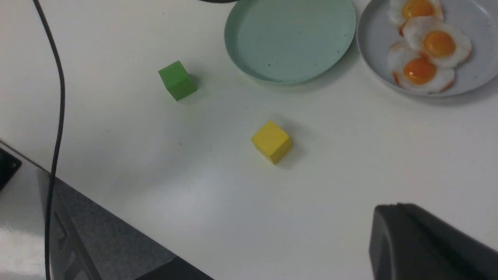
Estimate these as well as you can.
[request] Which object, the green block near (180, 86) or the egg near (419, 76), has the smaller real-world dimensions?
[reply] The green block.
[request] In the camera image, is the egg near (419, 76) up or down from the yellow block near (272, 141)?
[reply] Up.
[request] Taking the egg near (419, 76) as reference, does the yellow block near (272, 141) lie to the right or left of it in the picture?
[reply] Left.
[request] In terms of the image's left and right, which way does the yellow block near (272, 141) go to reach the green block near (180, 86)?
[reply] Left.
[request] If the robot picked up the yellow block near (272, 141), which way would it have to carry it in the image to reach the green block near (180, 86), down or up?
[reply] Up.
[request] Is the yellow block near (272, 141) thinner than 0.08 m across?
[reply] Yep.
